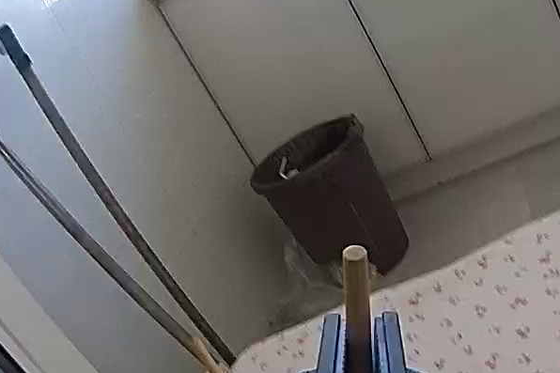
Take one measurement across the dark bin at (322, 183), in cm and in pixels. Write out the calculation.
Real span ≈ 21.7 cm
Edges: (286, 225), (385, 185)
Apparent span = sqrt((385 - 286)^2 + (225 - 185)^2) = 107 px
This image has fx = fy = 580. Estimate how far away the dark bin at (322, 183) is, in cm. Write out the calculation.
Distance from the camera = focal length * real span / apparent span = 580 * 21.7 / 107 = 117.6 cm
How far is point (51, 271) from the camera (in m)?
0.725
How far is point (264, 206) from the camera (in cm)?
139.9
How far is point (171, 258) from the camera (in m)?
0.997
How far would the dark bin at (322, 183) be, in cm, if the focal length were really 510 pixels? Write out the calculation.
Distance from the camera = focal length * real span / apparent span = 510 * 21.7 / 107 = 103.4 cm
